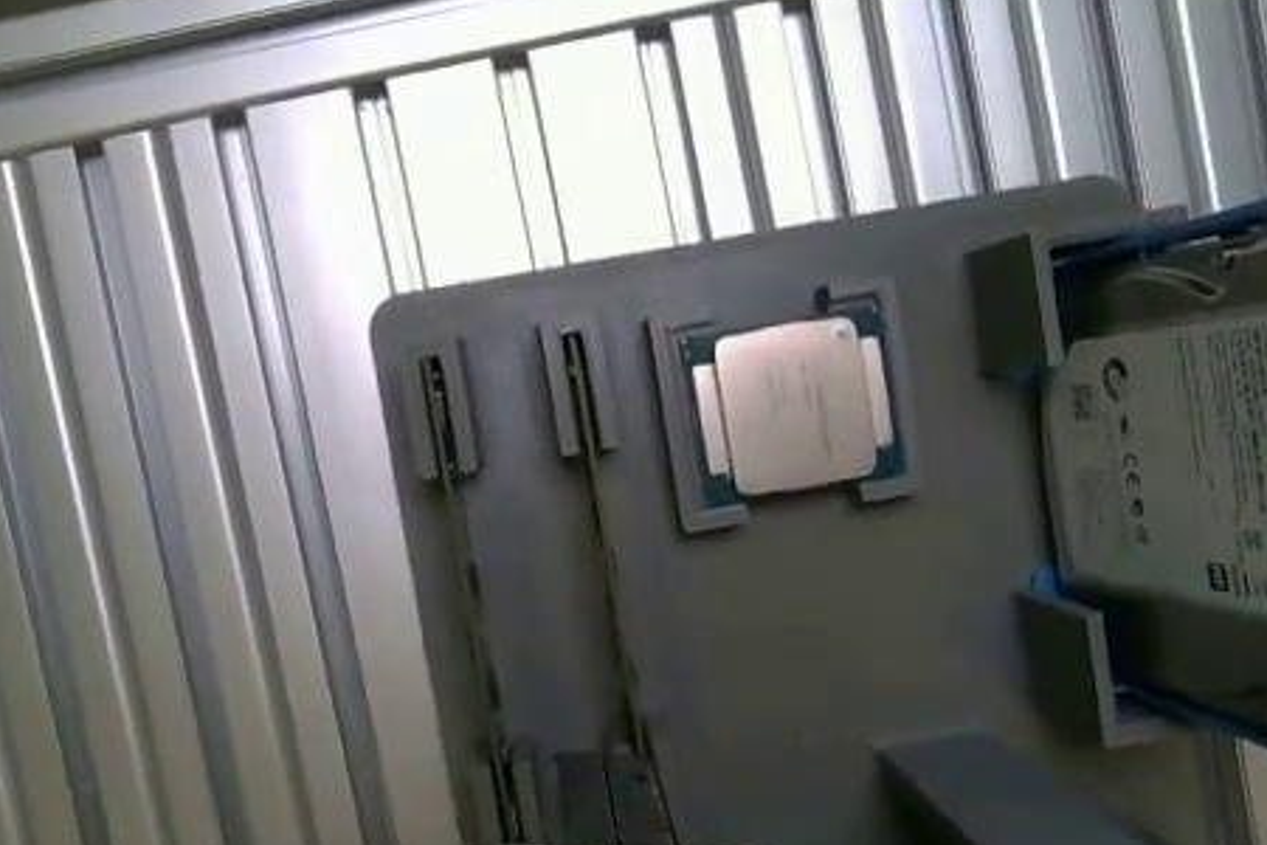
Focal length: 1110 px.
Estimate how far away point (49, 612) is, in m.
0.312
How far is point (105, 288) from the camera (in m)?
0.309
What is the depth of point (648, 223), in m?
0.305
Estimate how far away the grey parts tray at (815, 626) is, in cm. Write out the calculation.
True size ≈ 17.1 cm
Edges: (419, 607), (1043, 533)
Apparent size = √((1043 - 419)² + (607 - 533)²) = 628 px
Distance from the camera = focal length · true size / apparent size = 1110 · 17.1 / 628 = 30.2 cm
